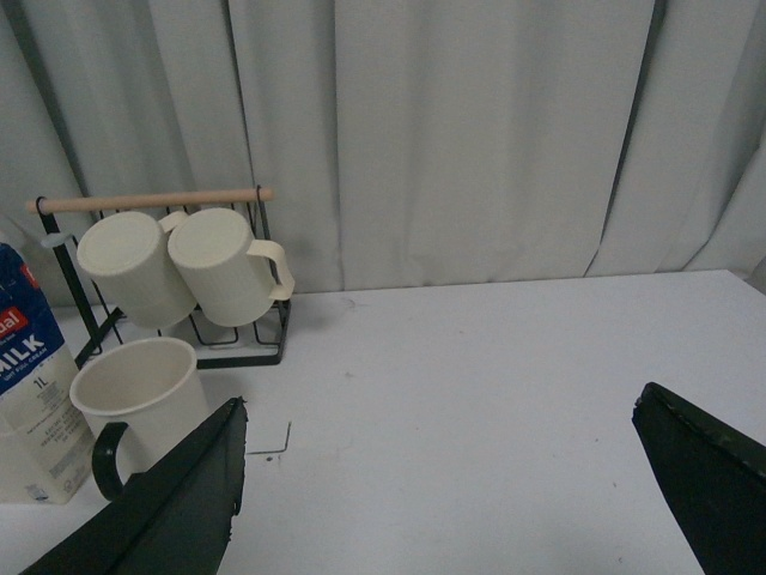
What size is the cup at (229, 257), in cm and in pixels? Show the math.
True span ≈ 11.6 cm
Endpoints: (201, 211), (263, 313)
Span in the image = √((263 - 201)² + (313 - 211)²) = 119 px
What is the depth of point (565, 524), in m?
0.35
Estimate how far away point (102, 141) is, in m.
0.50
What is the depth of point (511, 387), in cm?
48.4
